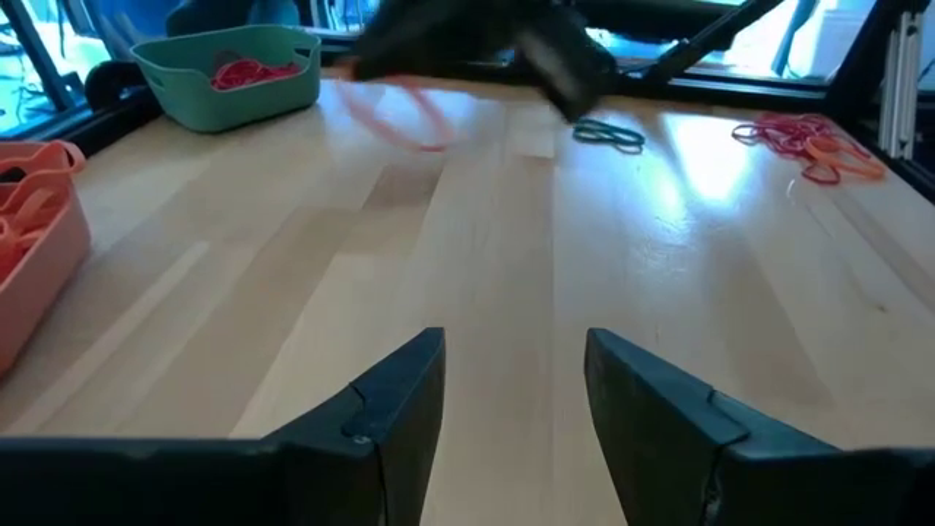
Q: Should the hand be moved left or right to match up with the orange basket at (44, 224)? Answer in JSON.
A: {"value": "left"}
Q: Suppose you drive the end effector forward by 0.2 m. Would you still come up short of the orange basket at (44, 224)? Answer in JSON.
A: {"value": false}
